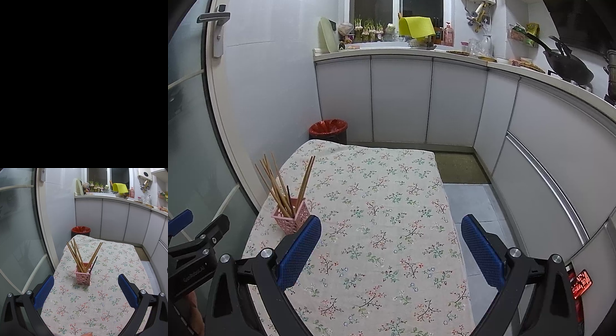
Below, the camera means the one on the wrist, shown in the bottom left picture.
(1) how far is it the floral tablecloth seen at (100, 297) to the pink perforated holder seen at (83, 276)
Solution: About 13.5 cm.
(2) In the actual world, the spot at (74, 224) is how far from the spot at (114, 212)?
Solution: About 62.0 cm.
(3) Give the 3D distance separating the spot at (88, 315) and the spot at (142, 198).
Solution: About 189.0 cm.
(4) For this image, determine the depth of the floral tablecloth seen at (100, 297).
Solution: About 33.4 cm.
